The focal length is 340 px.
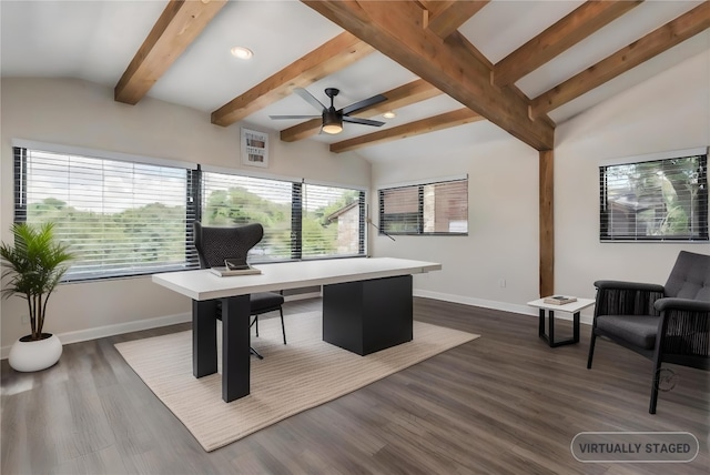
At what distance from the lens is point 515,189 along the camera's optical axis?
14.6 ft

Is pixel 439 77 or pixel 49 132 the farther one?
pixel 49 132

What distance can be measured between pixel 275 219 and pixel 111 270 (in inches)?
81.2

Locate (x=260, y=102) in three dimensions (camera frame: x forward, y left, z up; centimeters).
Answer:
(349, 97, 138)

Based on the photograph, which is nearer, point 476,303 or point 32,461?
point 32,461

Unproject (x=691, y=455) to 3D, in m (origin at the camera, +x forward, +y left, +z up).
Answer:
(1.64, -1.62, -1.05)

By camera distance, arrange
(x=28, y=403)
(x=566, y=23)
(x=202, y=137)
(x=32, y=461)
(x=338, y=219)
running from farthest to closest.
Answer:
1. (x=338, y=219)
2. (x=202, y=137)
3. (x=566, y=23)
4. (x=28, y=403)
5. (x=32, y=461)

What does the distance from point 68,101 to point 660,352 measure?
5.05m

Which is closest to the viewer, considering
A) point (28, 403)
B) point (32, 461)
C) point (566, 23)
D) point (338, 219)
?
point (32, 461)

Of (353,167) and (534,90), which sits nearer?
(534,90)

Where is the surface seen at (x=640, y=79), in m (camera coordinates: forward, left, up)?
(3.43, -2.87, 1.59)

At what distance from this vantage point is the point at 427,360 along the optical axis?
2811 millimetres

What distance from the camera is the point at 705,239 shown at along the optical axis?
10.4 ft

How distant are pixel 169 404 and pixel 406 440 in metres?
1.44

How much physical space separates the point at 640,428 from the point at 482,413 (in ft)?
2.68

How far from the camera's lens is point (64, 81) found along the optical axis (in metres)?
3.18

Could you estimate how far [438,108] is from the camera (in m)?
3.98

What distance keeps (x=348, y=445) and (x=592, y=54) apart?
3.66m

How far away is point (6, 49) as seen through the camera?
2459mm

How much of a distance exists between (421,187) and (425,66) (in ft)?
10.7

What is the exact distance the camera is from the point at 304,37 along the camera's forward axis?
2625 millimetres

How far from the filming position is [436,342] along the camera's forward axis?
10.6 ft

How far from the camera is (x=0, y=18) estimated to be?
208 centimetres
